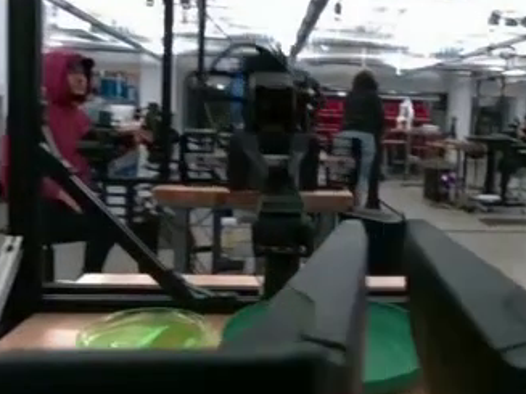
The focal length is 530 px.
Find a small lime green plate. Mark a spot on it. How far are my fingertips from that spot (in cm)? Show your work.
Where the fingertips would meet: at (382, 252), depth ≈ 10.9 cm
Small lime green plate: at (166, 328), depth ≈ 66.2 cm
Forward = object depth − fingertip depth = 66.2 − 10.9 = 55.3 cm
Right of the fingertips ≈ -21.9 cm
Down from the fingertips ≈ 19.1 cm
Total distance = √(forward² + right² + down²) = √(55.3² + (-21.9)² + 19.1²) = 62.5 cm
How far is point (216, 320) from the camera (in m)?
0.717
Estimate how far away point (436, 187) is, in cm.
533.0
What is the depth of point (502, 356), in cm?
6.0
